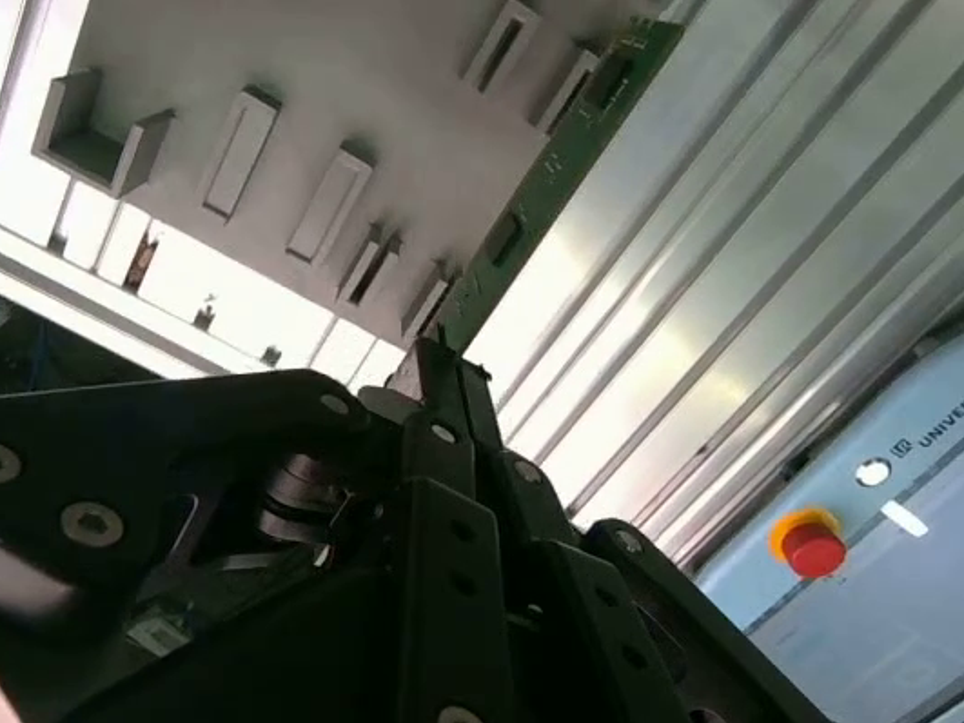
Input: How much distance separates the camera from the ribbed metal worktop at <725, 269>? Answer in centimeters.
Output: around 35.5 cm
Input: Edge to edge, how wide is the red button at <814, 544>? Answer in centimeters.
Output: around 3.1 cm
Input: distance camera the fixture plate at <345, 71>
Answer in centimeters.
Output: around 30.8 cm
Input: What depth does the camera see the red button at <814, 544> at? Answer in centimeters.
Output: around 37.5 cm
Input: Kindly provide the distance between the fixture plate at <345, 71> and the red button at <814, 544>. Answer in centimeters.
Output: around 33.0 cm
